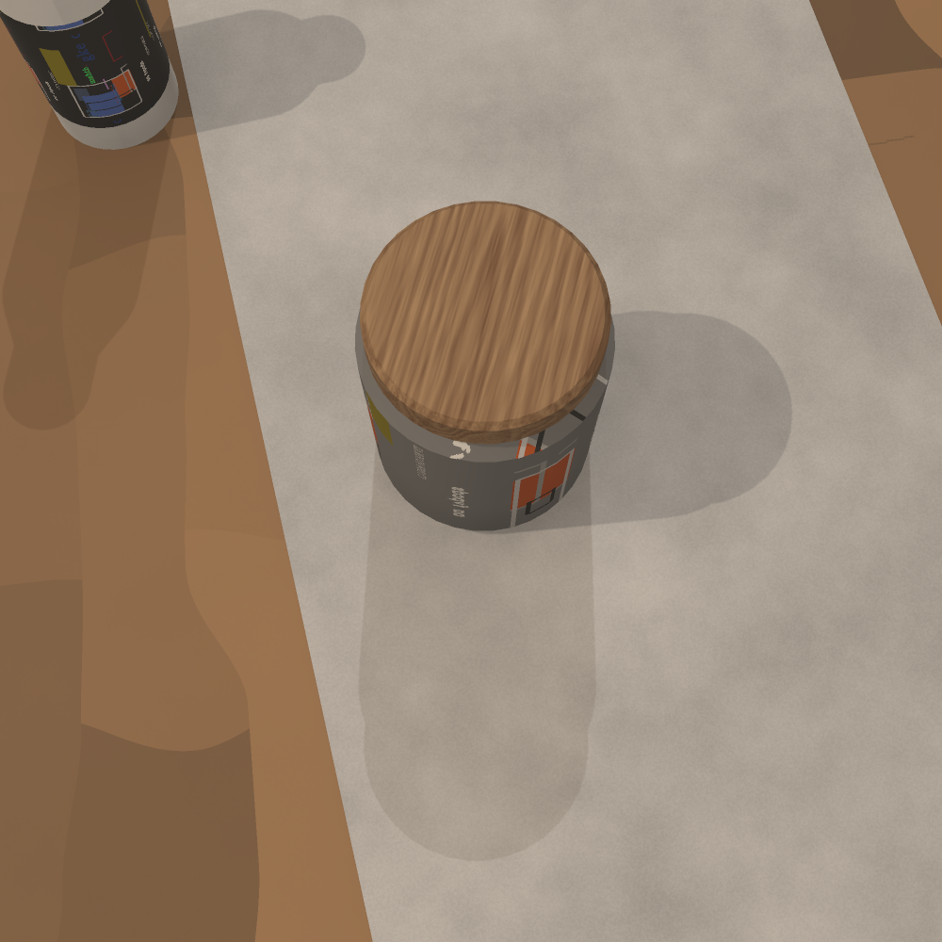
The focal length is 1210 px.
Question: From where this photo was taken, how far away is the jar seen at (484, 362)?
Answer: 33 cm or so.

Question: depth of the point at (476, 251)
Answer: It's 34 cm away.

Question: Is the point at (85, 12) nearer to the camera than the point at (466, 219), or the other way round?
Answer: The point at (466, 219), by the look of it.

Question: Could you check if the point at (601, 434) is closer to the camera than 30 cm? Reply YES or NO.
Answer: NO

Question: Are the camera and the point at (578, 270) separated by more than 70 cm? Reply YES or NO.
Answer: NO

